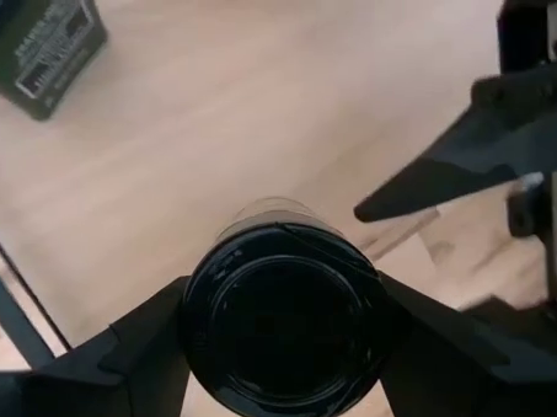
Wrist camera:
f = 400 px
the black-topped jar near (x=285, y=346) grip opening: 43 millimetres
